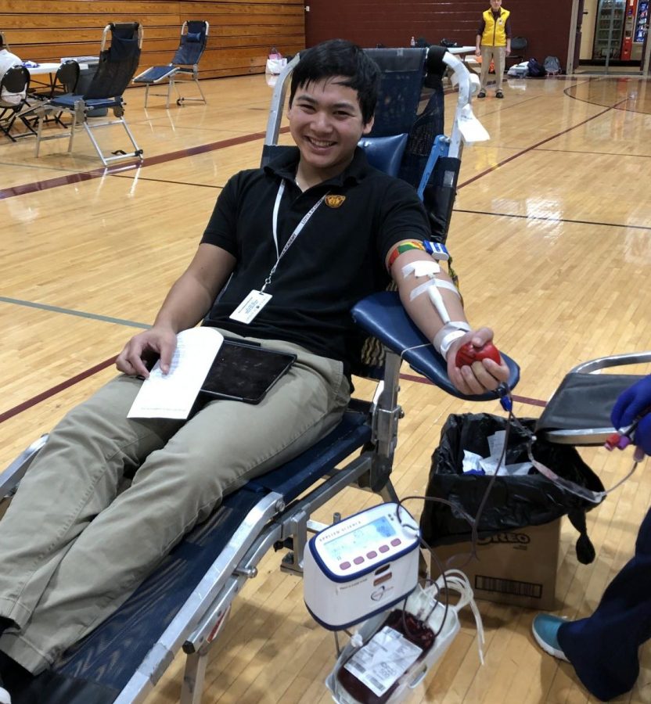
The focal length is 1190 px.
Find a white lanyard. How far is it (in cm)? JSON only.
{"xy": [293, 235], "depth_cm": 317.2}
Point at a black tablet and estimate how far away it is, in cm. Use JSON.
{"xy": [245, 371], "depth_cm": 297.2}
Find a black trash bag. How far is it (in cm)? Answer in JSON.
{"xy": [505, 490], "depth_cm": 303.9}
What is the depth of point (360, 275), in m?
3.140
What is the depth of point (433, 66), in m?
3.488
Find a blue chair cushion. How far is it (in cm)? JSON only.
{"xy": [408, 336], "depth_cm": 283.2}
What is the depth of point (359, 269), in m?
3.135
